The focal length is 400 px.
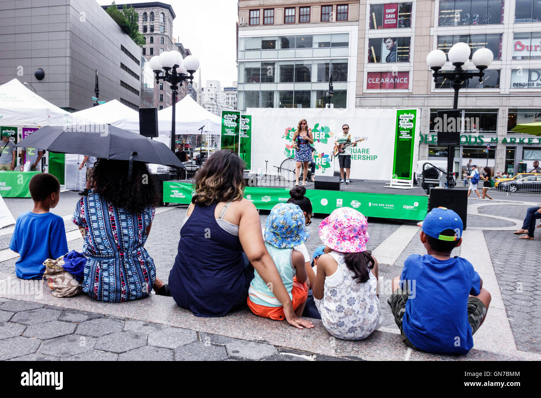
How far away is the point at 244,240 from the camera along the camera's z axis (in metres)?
2.70

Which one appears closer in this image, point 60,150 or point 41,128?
point 60,150

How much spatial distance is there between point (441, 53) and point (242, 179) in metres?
9.26

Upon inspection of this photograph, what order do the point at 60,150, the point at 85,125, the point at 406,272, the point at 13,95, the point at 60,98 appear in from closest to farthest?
the point at 406,272 < the point at 60,150 < the point at 85,125 < the point at 13,95 < the point at 60,98

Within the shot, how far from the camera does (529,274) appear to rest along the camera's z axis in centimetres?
555

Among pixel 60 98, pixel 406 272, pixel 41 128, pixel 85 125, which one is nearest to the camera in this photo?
pixel 406 272

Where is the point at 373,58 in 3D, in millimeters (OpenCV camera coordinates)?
(9463, -12866, 36562)

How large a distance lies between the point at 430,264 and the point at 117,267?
2278 millimetres

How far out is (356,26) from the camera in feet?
126

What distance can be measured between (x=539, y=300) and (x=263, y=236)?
348 cm

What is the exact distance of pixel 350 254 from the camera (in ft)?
8.45

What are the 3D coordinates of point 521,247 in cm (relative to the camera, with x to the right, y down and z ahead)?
(468, 90, 742)

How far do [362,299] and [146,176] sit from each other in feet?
6.20

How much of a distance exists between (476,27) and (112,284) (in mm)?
38937

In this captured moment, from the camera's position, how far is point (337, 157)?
14.3 meters

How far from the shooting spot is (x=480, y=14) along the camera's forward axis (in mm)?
33812

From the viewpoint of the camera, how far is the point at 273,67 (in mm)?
41062

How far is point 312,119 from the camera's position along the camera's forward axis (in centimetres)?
1439

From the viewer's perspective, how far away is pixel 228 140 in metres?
13.5

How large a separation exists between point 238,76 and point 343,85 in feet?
38.0

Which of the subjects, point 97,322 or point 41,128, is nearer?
point 97,322

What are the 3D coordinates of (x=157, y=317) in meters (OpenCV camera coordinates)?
(-0.83, 0.87, 2.92)

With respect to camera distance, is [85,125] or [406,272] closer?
[406,272]
